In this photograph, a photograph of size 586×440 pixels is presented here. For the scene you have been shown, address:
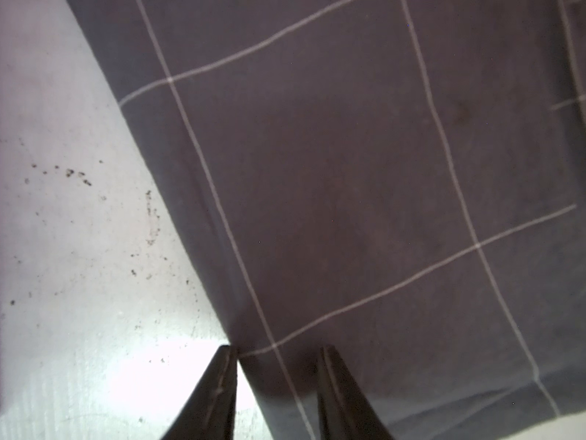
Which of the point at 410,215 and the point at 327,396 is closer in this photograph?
the point at 327,396

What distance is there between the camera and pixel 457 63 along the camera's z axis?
0.09m

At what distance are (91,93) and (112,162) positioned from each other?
0.03m

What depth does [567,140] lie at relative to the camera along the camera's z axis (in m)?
0.10

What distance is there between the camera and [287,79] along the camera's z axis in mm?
89

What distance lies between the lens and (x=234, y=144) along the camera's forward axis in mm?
90

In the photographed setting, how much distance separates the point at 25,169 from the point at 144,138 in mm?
58

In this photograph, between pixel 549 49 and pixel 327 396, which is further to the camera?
pixel 549 49

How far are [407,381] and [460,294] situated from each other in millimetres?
36

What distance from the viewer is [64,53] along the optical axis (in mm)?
97

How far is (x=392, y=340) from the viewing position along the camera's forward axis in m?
0.09

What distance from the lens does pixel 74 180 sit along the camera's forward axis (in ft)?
0.33

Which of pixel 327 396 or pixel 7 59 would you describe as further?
pixel 7 59

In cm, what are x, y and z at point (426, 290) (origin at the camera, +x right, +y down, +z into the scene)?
(4.9, 2.4, 9.3)

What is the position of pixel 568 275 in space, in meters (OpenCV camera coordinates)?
(0.100, 0.019, 0.093)

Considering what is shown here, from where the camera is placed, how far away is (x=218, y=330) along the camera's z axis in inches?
4.38

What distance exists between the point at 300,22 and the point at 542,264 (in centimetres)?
12.0
